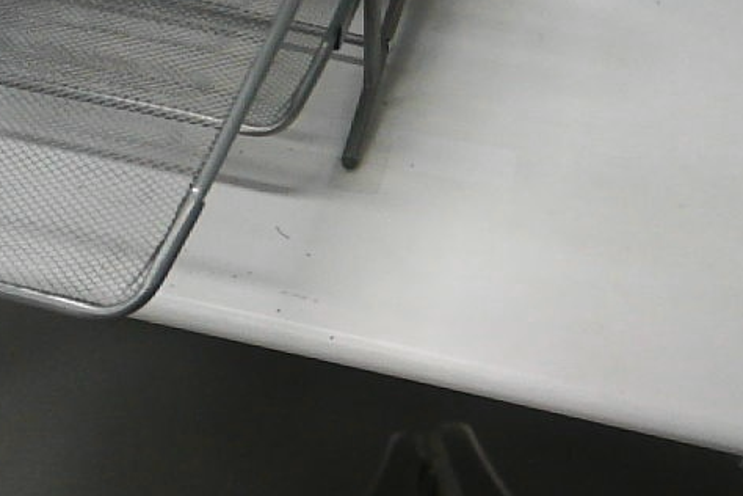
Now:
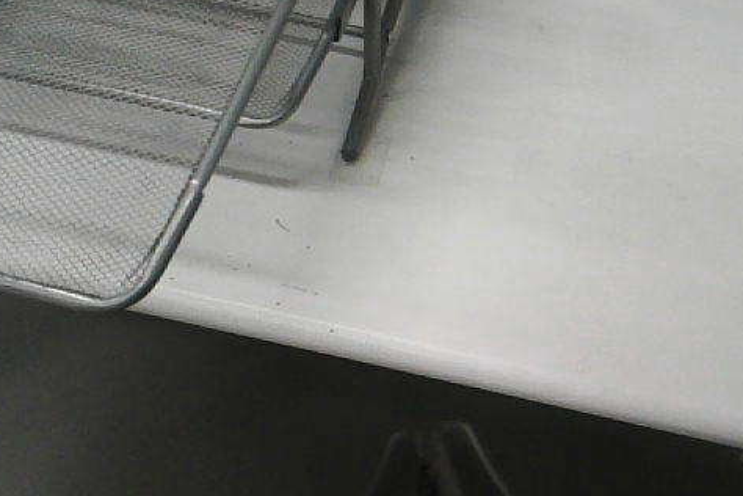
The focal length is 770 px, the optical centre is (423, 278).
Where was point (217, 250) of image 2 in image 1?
[217, 257]
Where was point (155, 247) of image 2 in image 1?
[156, 255]
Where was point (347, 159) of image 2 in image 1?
[347, 166]
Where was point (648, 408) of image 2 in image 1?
[648, 416]
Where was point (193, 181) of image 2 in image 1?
[194, 189]
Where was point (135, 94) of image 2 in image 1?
[136, 103]
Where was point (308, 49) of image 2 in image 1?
[308, 57]
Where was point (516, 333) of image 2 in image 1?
[516, 340]
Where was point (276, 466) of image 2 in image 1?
[276, 473]
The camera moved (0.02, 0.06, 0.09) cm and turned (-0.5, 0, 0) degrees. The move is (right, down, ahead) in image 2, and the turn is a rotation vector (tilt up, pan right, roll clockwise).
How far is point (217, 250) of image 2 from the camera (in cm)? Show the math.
Same point in image 1: (217, 257)
Lens distortion: small
With the camera's turn undone = (217, 257) rotated by (0.5, 0, 0) degrees = (217, 250)
Disparity in x = 217 - 217 = 0 px, too small to triangulate
Depth ≈ 41.6 cm
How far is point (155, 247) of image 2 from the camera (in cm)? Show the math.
Same point in image 1: (156, 255)
Lens distortion: small
With the camera's turn undone = (156, 255) rotated by (0.5, 0, 0) degrees = (156, 248)
Disparity in x = 156 - 155 = 1 px, too small to triangulate
Depth ≈ 28.6 cm
